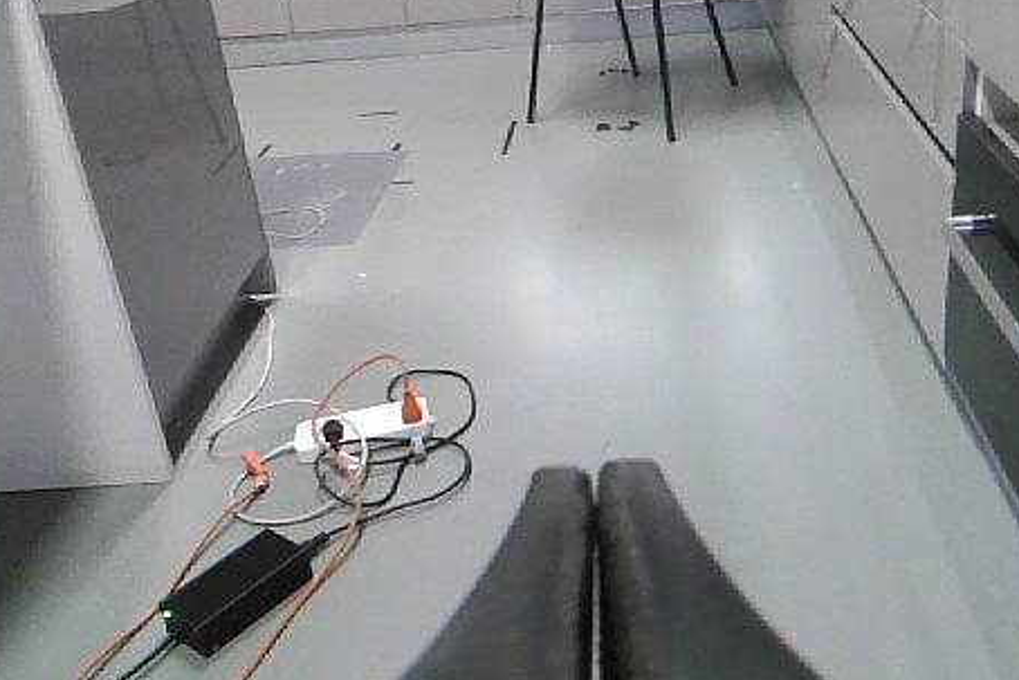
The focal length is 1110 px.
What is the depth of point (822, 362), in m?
1.888
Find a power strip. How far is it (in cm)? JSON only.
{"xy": [380, 420], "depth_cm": 176.7}
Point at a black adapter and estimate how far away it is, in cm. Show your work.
Position in the image: (265, 571)
Edge pixels: (227, 557), (267, 611)
Size in pixels = sqrt((267 - 227)**2 + (611 - 557)**2) = 67 px
Actual size ~ 9.0 cm
Depth = focal length * actual size / size in pixels = 1110 * 9.0 / 67 = 149.1 cm
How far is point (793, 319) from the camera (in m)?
2.027
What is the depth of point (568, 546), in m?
0.096
